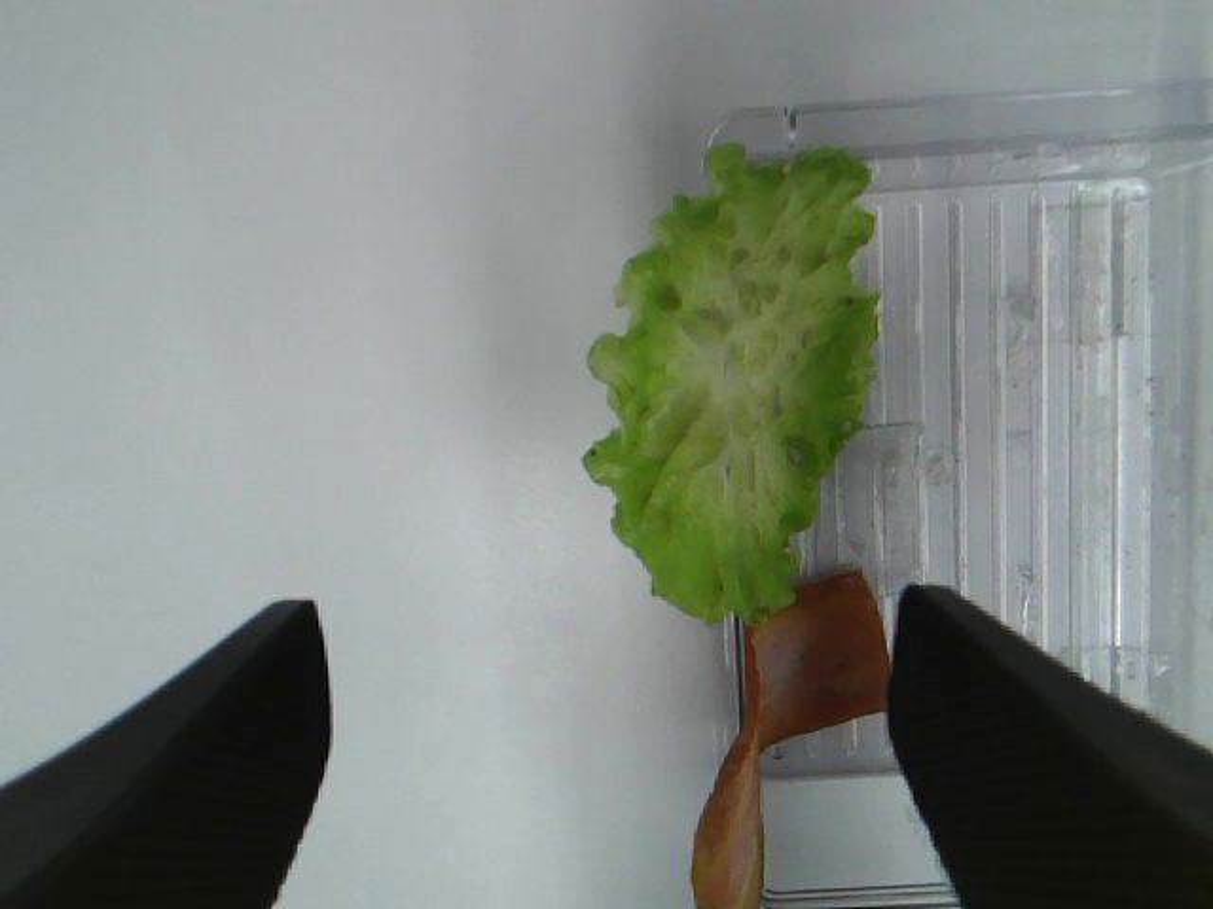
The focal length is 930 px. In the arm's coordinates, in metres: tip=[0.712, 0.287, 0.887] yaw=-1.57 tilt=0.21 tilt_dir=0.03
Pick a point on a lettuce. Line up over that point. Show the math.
Lettuce: at (740, 370)
Where the gripper would land: (599, 517)
Error right in the picture ≈ 0.033 m
Error up in the picture ≈ 0.027 m
Picture right, in the arm's axes = (cos(yaw), sin(yaw)) = (cos(-1.57), sin(-1.57)) = (0.001, -1.000)
Picture up, in the arm's axes = (-sin(yaw), cos(yaw)) = (1.000, 0.001)
Move = error right · picture right + error up · picture up = 0.033 · (0.001, -1.000) + 0.027 · (1.000, 0.001) = (0.027, -0.033) m
Target = tip + move = (0.712, 0.287) + (0.027, -0.033) = (0.739, 0.254) m
Distance to move = √(0.027² + (-0.033)²) = 0.043 m
Lined up before moving (within 0.02 m)? 0.043 ≥ 0.02, so no
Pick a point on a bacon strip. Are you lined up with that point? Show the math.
Bacon strip: at (819, 654)
Where the gripper would land: (599, 517)
Error right in the picture ≈ 0.066 m
Error up in the picture ≈ -0.060 m
Picture right, in the arm's axes = (cos(yaw), sin(yaw)) = (cos(-1.57), sin(-1.57)) = (0.001, -1.000)
Picture up, in the arm's axes = (-sin(yaw), cos(yaw)) = (1.000, 0.001)
Move = error right · picture right + error up · picture up = 0.066 · (0.001, -1.000) + (-0.060) · (1.000, 0.001) = (-0.060, -0.066) m
Target = tip + move = (0.712, 0.287) + (-0.060, -0.066) = (0.652, 0.221) m
Distance to move = √((-0.060)² + (-0.066)²) = 0.089 m
Lined up (within 0.02 m)? 0.089 ≥ 0.02, so no
